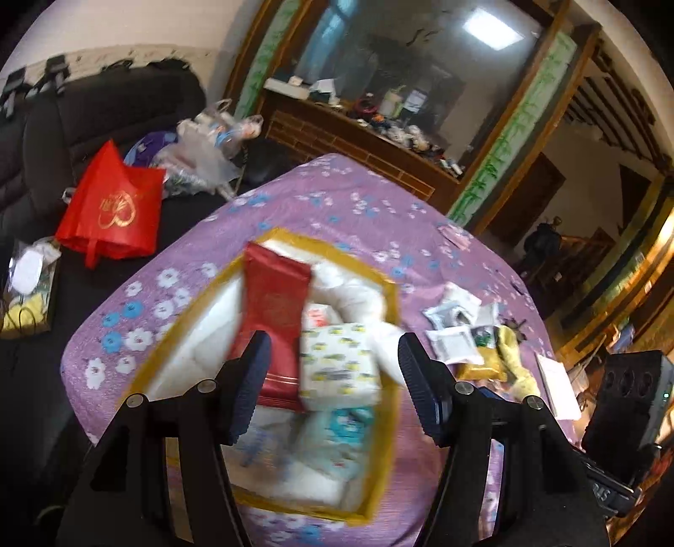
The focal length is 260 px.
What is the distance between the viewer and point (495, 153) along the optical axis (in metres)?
1.18

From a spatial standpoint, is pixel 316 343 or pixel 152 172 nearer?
pixel 316 343

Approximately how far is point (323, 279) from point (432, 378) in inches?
8.06

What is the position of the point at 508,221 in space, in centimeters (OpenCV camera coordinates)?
(324.0, -100.5, 396.8)

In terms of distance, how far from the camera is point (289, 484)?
0.486ft

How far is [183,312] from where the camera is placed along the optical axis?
182 mm

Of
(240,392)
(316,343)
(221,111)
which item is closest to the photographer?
(240,392)

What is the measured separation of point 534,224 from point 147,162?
5387 mm

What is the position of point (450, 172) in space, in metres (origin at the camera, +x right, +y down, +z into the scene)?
(0.626, -0.555, 1.217)

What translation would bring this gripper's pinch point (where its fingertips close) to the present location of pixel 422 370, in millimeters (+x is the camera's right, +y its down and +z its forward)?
(33, 0, -43)

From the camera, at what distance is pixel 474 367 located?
1.021 feet

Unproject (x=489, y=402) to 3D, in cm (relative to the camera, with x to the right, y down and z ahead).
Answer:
(5.0, 4.0, 6.5)

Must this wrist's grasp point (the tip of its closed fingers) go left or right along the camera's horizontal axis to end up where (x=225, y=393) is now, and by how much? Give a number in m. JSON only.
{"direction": "left", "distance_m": 0.035}

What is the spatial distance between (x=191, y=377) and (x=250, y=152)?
117.9cm

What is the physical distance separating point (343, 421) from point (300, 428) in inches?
1.38

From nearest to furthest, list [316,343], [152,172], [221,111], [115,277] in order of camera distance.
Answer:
[316,343] < [115,277] < [152,172] < [221,111]

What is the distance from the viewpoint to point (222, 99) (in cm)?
124.0

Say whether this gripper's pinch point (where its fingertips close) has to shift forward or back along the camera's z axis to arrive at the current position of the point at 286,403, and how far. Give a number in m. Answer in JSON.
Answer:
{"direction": "forward", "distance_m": 0.048}

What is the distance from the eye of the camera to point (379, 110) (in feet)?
4.05

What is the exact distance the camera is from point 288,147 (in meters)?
1.30

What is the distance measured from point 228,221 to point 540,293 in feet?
11.32

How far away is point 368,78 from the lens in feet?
3.84

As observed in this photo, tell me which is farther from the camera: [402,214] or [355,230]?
[402,214]

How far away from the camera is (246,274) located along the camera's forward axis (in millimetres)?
243

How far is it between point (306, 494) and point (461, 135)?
161.6cm

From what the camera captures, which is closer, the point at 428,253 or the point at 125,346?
the point at 125,346

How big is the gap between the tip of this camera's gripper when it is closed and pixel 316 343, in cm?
7.8
